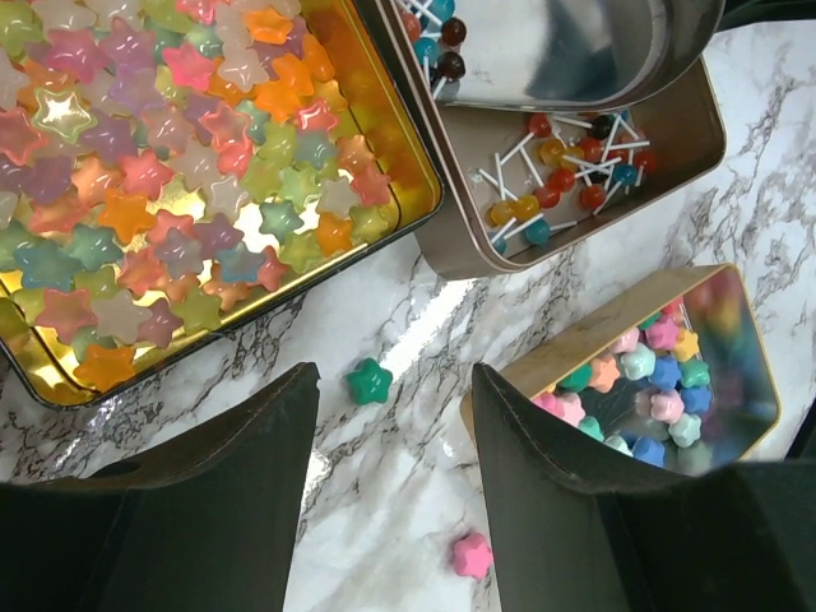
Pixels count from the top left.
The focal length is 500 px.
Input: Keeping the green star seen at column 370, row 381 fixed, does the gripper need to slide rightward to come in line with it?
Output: no
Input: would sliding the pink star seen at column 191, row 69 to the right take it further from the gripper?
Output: no
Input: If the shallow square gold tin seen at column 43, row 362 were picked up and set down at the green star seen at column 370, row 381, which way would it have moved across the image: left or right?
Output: right
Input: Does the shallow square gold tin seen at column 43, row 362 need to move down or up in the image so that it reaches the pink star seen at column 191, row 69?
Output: up
